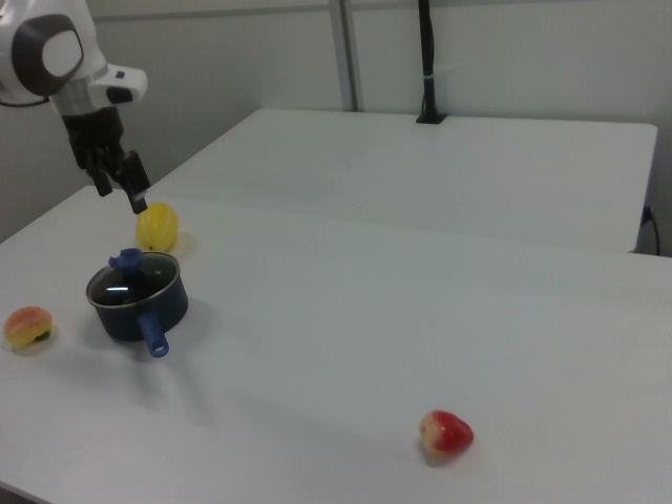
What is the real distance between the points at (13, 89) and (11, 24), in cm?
7.3
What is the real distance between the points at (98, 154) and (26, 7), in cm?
24.1
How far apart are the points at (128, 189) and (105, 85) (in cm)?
15.6
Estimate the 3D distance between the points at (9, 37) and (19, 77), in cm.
4.4
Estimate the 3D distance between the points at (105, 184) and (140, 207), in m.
0.100
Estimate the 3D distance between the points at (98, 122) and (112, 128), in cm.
2.5
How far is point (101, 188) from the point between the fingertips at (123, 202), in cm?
4.6
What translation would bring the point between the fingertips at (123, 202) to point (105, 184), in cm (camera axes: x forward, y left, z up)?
1.5, 3.3, 3.0
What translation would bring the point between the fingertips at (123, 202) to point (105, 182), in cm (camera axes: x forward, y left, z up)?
1.4, 3.3, 3.3
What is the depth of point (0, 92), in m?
0.761
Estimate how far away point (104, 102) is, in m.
0.866
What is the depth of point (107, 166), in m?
0.931
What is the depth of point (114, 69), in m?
0.889
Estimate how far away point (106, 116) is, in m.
0.890
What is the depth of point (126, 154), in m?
0.907
